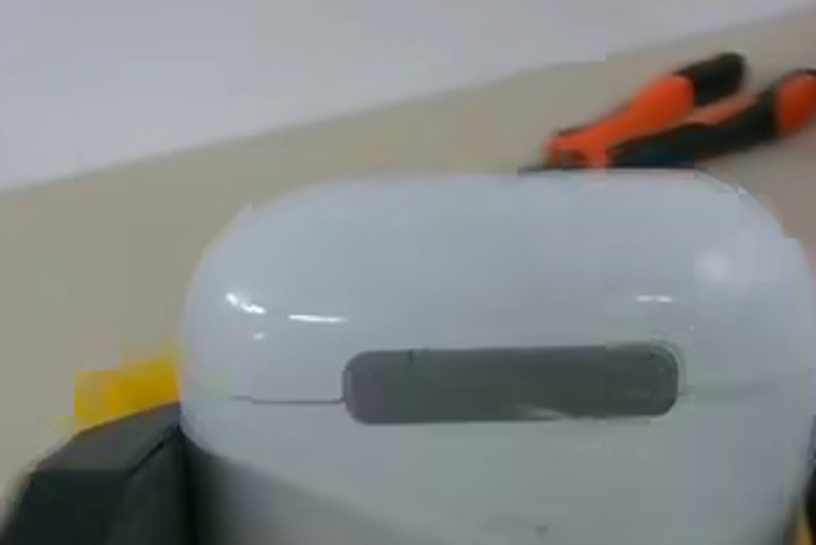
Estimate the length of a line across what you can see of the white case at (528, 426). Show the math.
Real size ≈ 5.1 cm
Endpoints: (186, 426), (814, 426)
Size in pixels = 814 - 186 = 628 px
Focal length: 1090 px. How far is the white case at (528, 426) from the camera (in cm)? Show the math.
Distance = focal length · real size / size in pixels = 1090 · 5.1 / 628 = 8.9 cm
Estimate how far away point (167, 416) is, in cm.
9.7
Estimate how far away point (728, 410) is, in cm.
8.5
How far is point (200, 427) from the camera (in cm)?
8.9
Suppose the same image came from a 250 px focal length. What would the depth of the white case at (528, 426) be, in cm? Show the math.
Distance = focal length · real size / size in pixels = 250 · 5.1 / 628 = 2.0 cm
